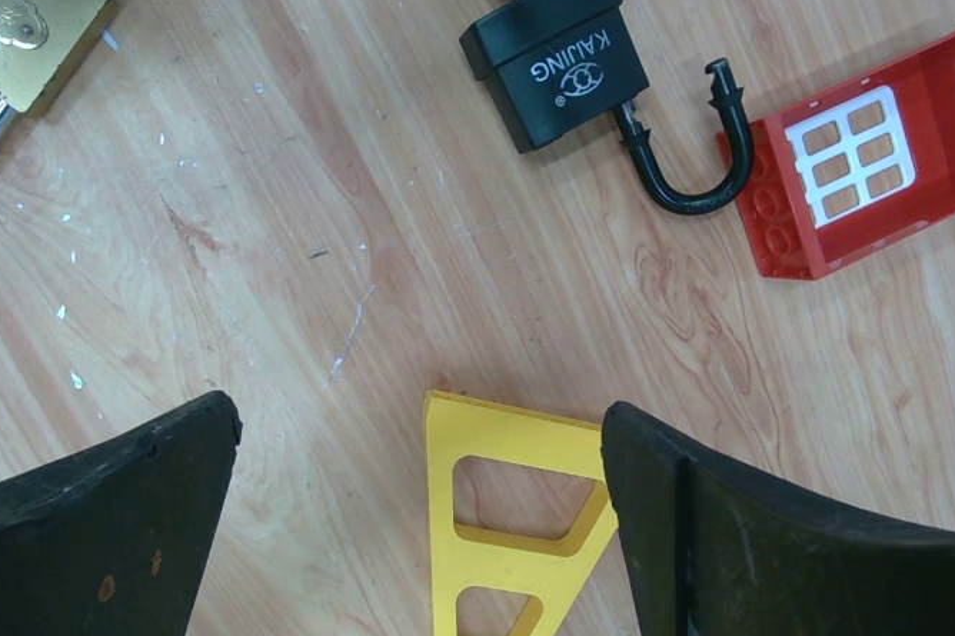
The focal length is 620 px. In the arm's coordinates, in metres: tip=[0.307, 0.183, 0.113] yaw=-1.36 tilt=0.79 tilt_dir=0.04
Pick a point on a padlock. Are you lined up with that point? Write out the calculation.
Padlock: pixel (16, 39)
Spot straight below the gripper: (387, 355)
Error right in the picture ≈ -0.122 m
Error up in the picture ≈ 0.111 m
Picture right, in the arm's axes = (cos(yaw), sin(yaw)) = (cos(-1.36), sin(-1.36)) = (0.209, -0.978)
Picture up, in the arm's axes = (-sin(yaw), cos(yaw)) = (0.978, 0.209)
Move = error right * picture right + error up * picture up = -0.122 * (0.209, -0.978) + 0.111 * (0.978, 0.209) = (0.083, 0.143) m
New position = tip + move = (0.307, 0.183) + (0.083, 0.143) = (0.390, 0.326) m
Length of the move = sqrt(0.083^2 + 0.143^2) = 0.165 m
Lined up (within 0.02 m)? 0.165 >= 0.02, so no
